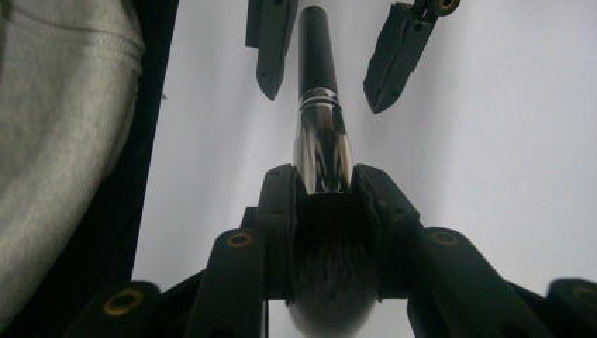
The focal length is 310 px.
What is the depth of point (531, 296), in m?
0.062
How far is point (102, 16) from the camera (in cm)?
21.8
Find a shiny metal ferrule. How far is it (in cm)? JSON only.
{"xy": [321, 145], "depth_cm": 8.6}
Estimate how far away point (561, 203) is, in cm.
23.0
